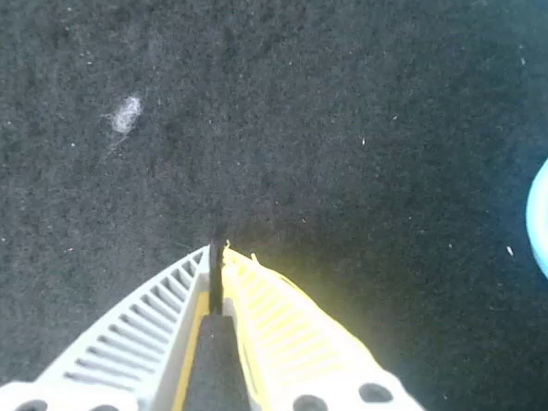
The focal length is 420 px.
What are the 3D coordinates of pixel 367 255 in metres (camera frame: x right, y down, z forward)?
(0.030, 0.016, 0.136)

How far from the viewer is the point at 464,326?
5.27 inches

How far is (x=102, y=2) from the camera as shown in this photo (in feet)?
0.47

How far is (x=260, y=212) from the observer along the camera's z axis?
13.7cm

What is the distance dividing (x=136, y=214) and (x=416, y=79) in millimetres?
102

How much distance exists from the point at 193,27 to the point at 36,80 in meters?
0.06

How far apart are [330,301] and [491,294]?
4.9cm

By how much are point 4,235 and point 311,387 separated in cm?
11.6

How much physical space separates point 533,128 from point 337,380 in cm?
10.8

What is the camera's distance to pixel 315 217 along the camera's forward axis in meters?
0.14

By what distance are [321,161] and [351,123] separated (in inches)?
0.62

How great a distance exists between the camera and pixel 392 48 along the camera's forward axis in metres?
0.14

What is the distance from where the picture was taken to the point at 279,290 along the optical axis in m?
0.10

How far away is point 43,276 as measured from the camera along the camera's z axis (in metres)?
0.14

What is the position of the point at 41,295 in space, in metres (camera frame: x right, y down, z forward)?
(-0.075, 0.029, 0.135)

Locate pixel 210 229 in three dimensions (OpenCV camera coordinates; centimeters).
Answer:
(-2.1, 0.8, 13.6)

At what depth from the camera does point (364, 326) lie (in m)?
0.13

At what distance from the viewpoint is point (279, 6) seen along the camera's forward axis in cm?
14.2
